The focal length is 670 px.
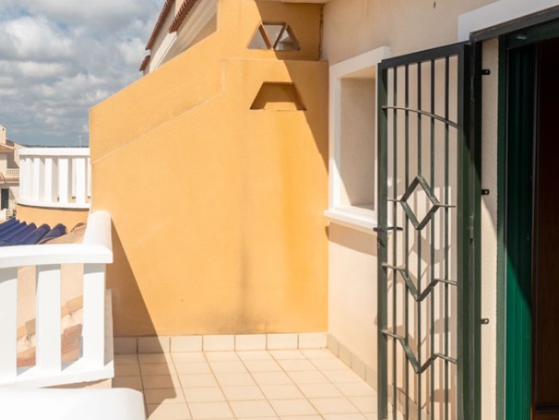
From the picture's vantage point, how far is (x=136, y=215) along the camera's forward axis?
6284 millimetres

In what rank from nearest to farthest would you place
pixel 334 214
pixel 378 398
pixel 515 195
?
pixel 515 195, pixel 378 398, pixel 334 214

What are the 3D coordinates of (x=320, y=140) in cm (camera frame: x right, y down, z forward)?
(37, -70, 667)

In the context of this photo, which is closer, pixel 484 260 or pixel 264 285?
pixel 484 260

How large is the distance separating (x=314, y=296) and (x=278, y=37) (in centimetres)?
258

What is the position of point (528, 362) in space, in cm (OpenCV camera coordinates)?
(141, 86, 433)

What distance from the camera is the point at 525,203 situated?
4144mm

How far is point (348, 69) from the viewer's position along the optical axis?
5946 mm

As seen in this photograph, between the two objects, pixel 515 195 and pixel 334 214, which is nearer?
pixel 515 195

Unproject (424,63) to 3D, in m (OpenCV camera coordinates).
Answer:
(0.96, -1.00, 4.63)

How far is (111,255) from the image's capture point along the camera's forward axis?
12.4ft

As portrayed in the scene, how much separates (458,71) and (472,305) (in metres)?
1.36

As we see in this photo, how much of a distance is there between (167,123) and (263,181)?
1.08m

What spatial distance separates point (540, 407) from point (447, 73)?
8.91ft

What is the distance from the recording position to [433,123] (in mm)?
4181

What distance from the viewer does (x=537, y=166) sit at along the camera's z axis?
14.2 feet

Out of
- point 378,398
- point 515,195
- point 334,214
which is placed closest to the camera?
point 515,195

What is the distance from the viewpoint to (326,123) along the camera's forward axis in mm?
6669

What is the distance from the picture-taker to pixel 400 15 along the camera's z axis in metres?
5.03

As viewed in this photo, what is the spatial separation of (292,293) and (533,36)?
3.75m

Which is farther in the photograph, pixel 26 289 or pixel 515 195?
pixel 26 289

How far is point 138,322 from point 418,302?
9.63 feet

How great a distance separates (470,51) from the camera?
3.99m
